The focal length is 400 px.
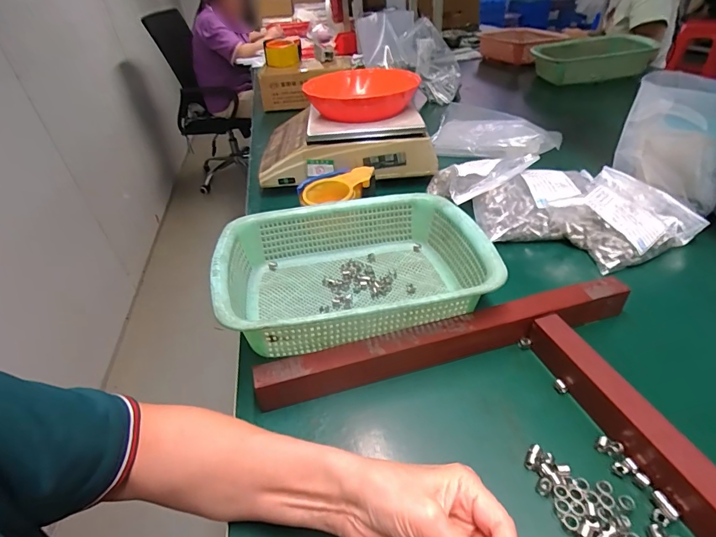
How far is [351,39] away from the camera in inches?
67.85

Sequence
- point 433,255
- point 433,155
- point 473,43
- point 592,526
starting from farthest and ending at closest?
point 473,43
point 433,155
point 433,255
point 592,526

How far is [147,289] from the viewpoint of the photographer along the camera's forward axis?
1.941 meters

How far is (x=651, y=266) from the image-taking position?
0.546 metres

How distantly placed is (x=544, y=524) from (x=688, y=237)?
0.454 metres

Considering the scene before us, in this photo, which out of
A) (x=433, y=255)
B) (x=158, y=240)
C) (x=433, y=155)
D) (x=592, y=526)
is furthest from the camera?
(x=158, y=240)

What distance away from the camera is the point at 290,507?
0.273 metres

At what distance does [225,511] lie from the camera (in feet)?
0.944

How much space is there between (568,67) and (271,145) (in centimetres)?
84.6

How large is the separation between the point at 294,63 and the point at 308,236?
893mm

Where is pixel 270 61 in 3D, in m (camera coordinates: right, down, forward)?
(-0.261, -0.621, 1.195)

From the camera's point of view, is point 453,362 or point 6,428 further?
point 453,362

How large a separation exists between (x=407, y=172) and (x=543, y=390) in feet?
1.520

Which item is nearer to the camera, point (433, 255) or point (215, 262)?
point (215, 262)

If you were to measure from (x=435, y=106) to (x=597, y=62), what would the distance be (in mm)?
427

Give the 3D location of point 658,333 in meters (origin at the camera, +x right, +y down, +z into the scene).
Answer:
(0.347, 0.076, 0.471)

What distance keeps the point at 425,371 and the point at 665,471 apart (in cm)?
19.8

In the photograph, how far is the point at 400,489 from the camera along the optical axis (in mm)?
240

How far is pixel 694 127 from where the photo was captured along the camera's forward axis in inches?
19.13

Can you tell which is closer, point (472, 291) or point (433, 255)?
point (472, 291)

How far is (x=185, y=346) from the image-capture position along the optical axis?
198.6cm

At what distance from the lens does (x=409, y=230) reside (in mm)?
570

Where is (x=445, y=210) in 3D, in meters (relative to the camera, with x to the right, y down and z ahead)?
(0.112, -0.075, 0.520)
